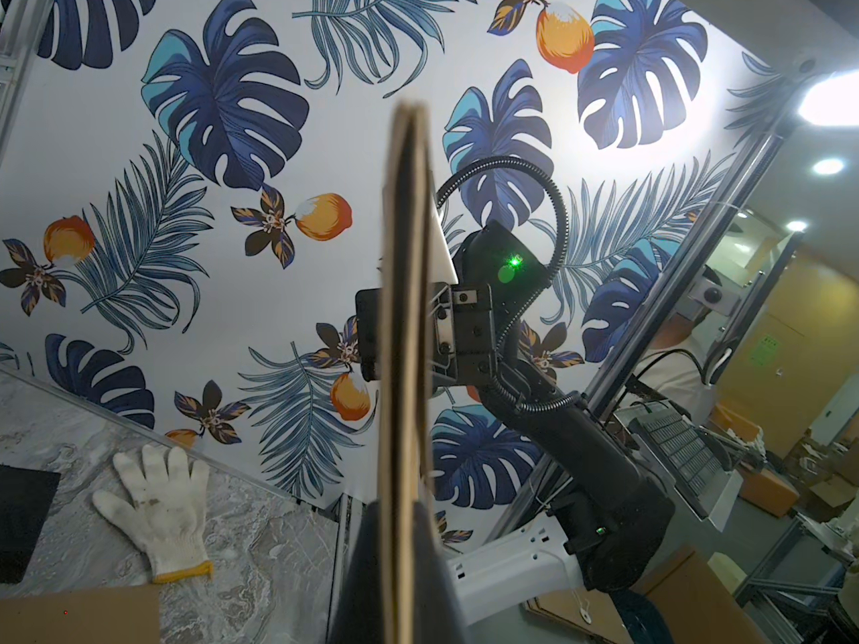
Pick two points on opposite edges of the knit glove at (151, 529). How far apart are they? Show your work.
Actual size: about 18.9 cm
Opposite edges: (150, 445), (153, 575)
Size in pixels = sqrt((153 - 150)^2 + (575 - 445)^2) = 130 px
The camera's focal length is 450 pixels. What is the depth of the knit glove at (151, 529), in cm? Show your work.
Distance from the camera = focal length * actual size / size in pixels = 450 * 18.9 / 130 = 65.4 cm
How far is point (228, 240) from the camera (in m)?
0.72
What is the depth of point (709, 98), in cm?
67.5
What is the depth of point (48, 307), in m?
0.74
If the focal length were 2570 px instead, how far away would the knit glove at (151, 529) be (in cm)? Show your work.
Distance from the camera = focal length * actual size / size in pixels = 2570 * 18.9 / 130 = 373.6 cm
